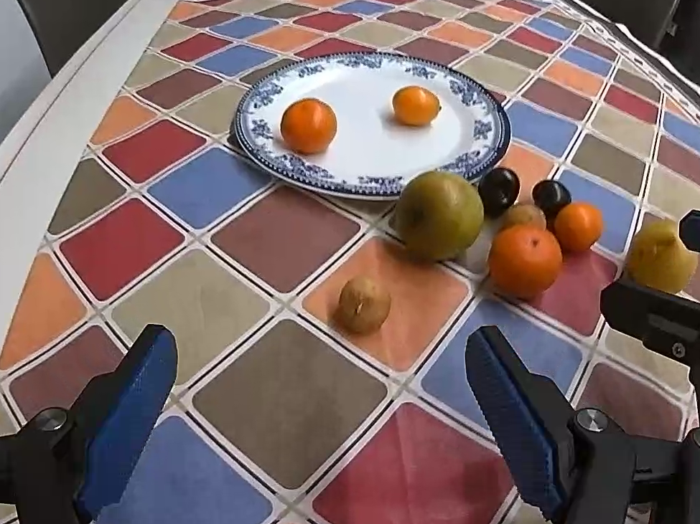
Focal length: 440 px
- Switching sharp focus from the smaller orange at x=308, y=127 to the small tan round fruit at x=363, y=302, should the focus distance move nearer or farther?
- nearer
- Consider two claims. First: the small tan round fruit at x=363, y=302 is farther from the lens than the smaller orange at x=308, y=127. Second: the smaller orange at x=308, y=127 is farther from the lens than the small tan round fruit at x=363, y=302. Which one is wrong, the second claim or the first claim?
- the first claim
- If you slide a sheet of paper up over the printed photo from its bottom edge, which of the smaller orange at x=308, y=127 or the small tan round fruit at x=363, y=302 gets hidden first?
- the small tan round fruit
